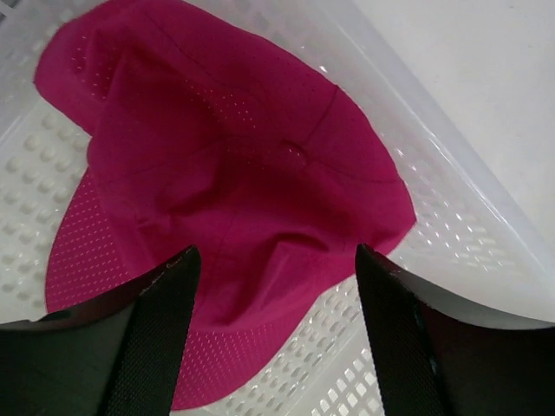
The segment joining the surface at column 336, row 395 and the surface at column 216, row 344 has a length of 12cm.
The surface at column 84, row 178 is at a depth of 19cm.
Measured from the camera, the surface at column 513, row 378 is 5cm away.
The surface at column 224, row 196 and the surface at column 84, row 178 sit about 9cm from each other.
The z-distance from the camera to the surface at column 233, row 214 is 16cm.
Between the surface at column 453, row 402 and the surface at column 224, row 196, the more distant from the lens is the surface at column 224, row 196.
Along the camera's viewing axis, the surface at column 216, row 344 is 20cm out.
